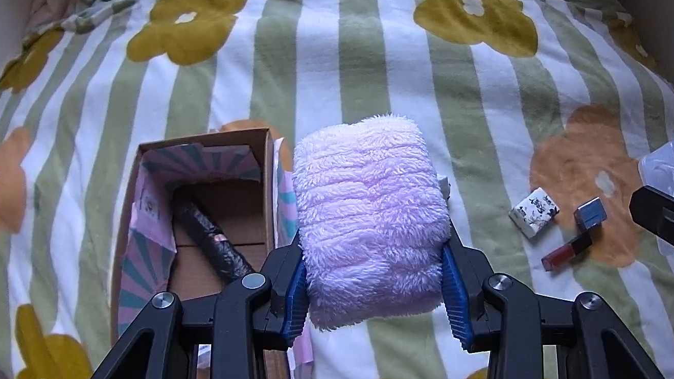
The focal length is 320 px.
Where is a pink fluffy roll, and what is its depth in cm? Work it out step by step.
Location: (370, 214)
Edge pixels: (298, 231), (447, 209)
Size in the image = √((447 - 298)² + (231 - 209)²) = 151 px
True size ≈ 4.9 cm
Depth = focal length × true size / size in the image = 320 × 4.9 / 151 = 10.4 cm
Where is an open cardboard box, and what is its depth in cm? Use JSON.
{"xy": [137, 219], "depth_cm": 24.8}
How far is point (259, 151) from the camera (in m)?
0.325
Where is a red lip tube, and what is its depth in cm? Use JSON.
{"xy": [567, 251], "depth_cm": 34.5}
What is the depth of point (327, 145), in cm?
11.0
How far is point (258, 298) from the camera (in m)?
0.072
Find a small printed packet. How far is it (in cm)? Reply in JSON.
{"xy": [535, 212], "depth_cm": 36.7}
